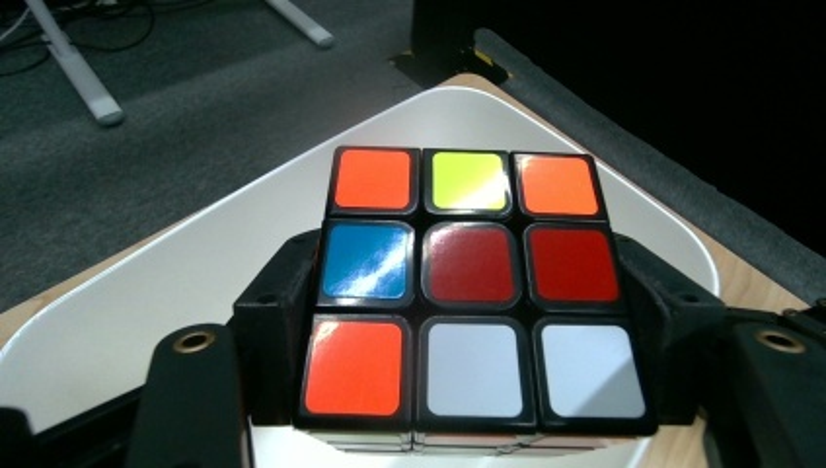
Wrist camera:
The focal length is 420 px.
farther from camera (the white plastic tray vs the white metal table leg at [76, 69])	white metal table leg
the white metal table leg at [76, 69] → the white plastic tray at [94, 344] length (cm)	151.4
